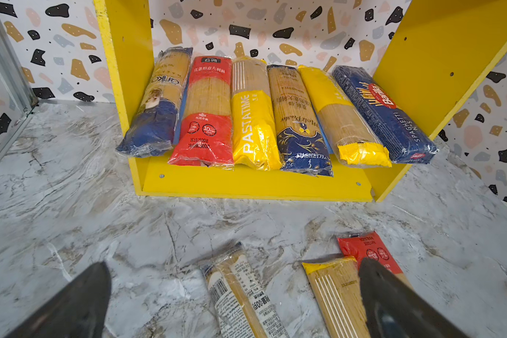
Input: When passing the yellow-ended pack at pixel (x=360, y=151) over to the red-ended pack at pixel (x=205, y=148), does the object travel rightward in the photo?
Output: no
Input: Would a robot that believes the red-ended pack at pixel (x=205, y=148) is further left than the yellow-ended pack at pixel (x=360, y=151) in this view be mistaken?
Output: no
